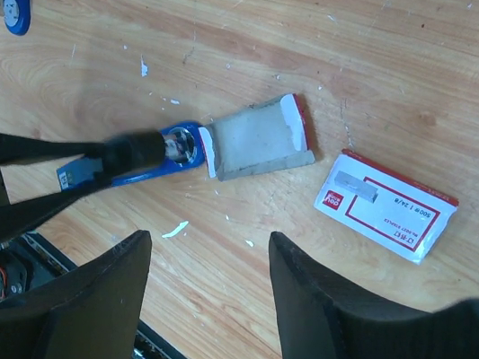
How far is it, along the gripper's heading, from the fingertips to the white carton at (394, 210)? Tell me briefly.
Roughly 0.038 m.

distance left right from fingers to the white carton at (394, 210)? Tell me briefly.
Estimate: 0.103 m to the right.

